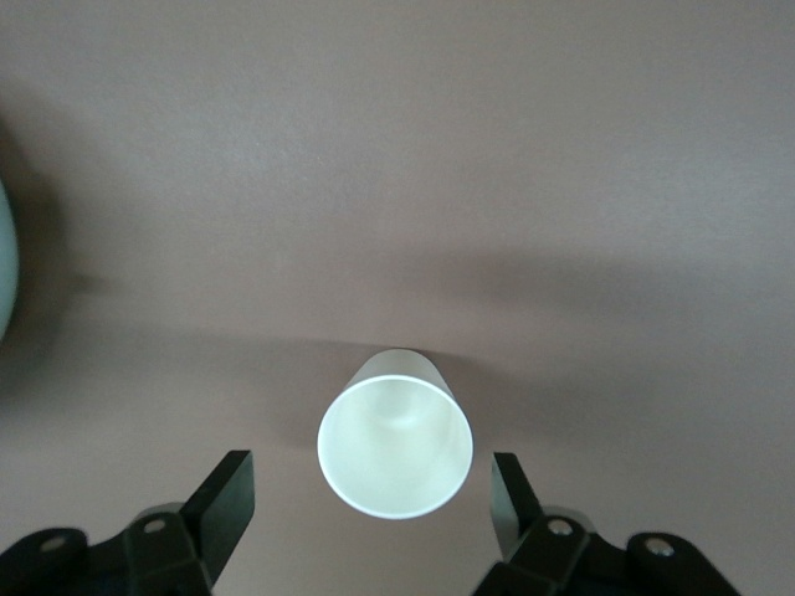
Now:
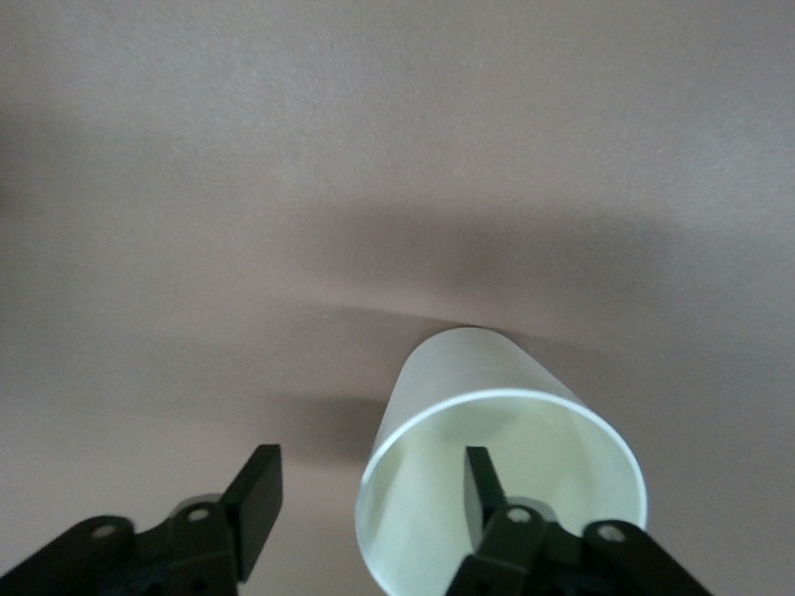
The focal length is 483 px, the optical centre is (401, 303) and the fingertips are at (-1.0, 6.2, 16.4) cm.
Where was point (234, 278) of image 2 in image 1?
[246, 326]
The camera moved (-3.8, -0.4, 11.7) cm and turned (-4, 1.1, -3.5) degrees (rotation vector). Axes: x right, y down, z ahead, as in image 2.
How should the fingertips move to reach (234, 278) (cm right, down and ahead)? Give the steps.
In image 1: (246, 326)
Lens distortion: small
Without the rotation = (246, 326) rotated by (4, -1.1, 3.5) degrees = (236, 282)
Shift in y = 282 - 278 = 4 px, too small to triangulate
Depth by eye ≈ 19.4 cm
Right of the camera = (x - centre x) * depth / focal length = (234 - 401) * 19.4 / 483 = -6.7 cm
Down from the camera = (y - centre y) * depth / focal length = (278 - 303) * 19.4 / 483 = -1.0 cm
Offset = (right, down, depth) - fingertips = (-6.7, -1.0, 19.4) - (-1.0, 6.2, 16.4) = (-5.7, -7.2, 3.0) cm
Between the fingers? no
